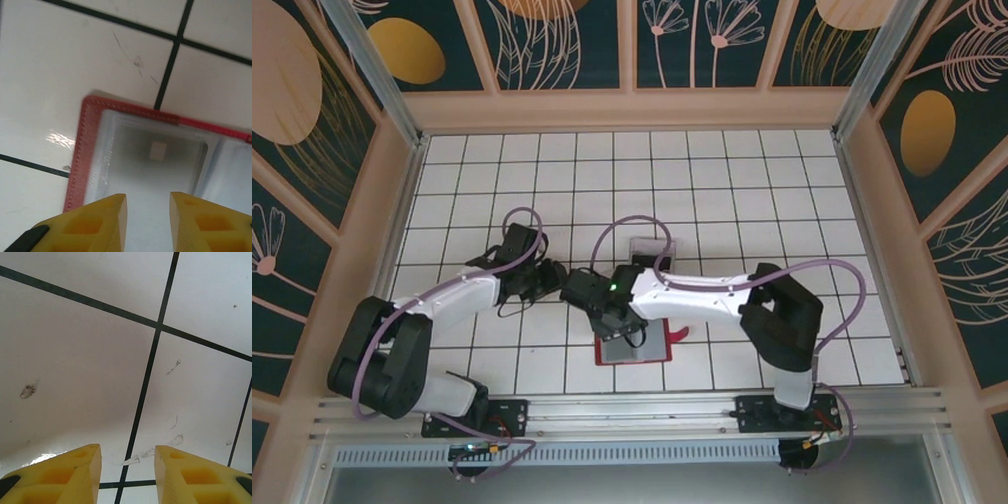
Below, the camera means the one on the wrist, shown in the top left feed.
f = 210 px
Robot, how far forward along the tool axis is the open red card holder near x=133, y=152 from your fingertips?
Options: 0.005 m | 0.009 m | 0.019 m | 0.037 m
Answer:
0.037 m
